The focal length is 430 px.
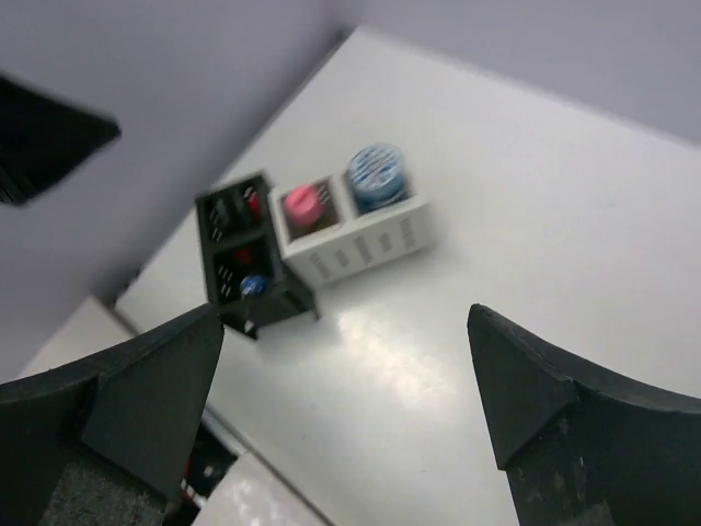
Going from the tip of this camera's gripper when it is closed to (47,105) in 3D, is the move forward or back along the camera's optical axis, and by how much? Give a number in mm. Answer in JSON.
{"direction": "forward", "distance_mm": 95}

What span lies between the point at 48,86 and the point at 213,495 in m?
0.571

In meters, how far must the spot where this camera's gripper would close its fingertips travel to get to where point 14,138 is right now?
0.215

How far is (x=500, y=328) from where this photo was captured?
0.117 meters

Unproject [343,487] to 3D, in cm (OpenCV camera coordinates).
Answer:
(-2.1, 28.6, 53.8)

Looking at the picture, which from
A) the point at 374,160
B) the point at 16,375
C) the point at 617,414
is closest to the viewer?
the point at 617,414

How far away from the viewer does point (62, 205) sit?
2.052ft

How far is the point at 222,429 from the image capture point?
598 mm

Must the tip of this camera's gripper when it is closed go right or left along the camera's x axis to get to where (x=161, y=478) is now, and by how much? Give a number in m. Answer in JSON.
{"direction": "left", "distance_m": 0.043}

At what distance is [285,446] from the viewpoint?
22.57 inches

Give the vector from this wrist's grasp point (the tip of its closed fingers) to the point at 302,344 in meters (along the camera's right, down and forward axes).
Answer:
(-0.078, 0.104, 0.478)

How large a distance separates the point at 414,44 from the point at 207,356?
31.59 inches

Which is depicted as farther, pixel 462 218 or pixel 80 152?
pixel 462 218

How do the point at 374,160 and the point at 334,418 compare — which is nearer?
the point at 374,160

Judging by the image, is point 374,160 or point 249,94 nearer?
point 374,160

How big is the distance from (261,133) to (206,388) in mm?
776

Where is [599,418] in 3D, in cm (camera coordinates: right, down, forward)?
(3.8, 2.5, 6.7)

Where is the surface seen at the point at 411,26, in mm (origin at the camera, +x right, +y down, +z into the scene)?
(92, -417, 764)

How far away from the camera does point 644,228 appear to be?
1.926 ft

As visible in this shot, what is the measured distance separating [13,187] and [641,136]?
757 mm

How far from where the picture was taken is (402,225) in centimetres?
55.3

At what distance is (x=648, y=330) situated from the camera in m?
0.533

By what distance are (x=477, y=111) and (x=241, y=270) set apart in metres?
0.470

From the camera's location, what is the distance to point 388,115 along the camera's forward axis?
0.769 m

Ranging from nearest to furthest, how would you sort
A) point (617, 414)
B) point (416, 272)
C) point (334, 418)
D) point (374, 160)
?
point (617, 414) < point (374, 160) < point (334, 418) < point (416, 272)

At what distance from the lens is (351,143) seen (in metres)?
0.761

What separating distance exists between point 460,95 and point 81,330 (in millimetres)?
761
